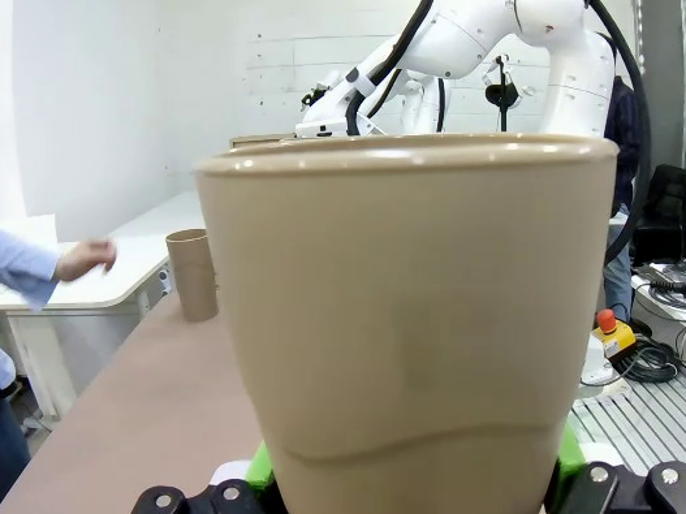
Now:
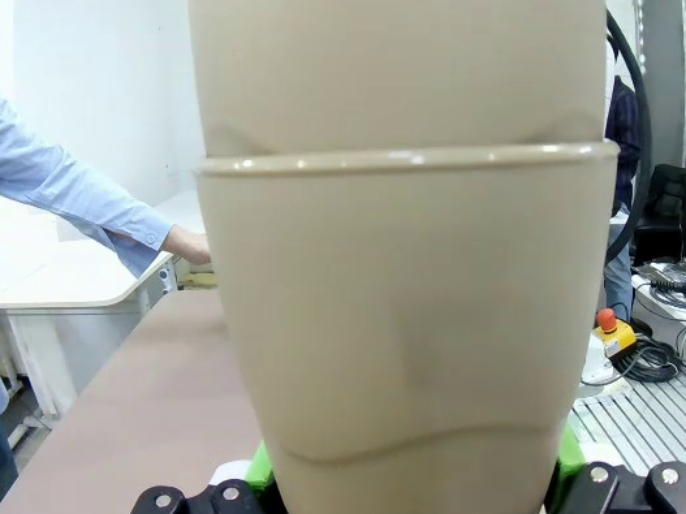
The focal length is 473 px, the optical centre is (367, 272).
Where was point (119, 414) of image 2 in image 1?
[118, 415]
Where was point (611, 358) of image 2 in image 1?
[610, 359]
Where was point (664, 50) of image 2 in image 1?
[663, 50]
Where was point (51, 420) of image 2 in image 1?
[51, 422]
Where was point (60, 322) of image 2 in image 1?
[60, 323]
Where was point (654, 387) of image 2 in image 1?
[653, 387]
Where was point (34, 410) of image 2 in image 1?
[34, 411]
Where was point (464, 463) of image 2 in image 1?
[459, 462]
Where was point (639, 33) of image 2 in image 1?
[638, 33]
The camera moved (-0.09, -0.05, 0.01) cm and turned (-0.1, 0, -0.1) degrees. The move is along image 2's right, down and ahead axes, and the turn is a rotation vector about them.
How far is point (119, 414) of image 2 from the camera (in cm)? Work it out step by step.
Match in image 1: (118, 415)
Lens distortion: too large to triangulate
Depth by eye ≈ 56.0 cm
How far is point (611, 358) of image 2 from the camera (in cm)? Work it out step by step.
Match in image 1: (610, 359)
Lens distortion: too large to triangulate
Depth by eye ≈ 87.2 cm
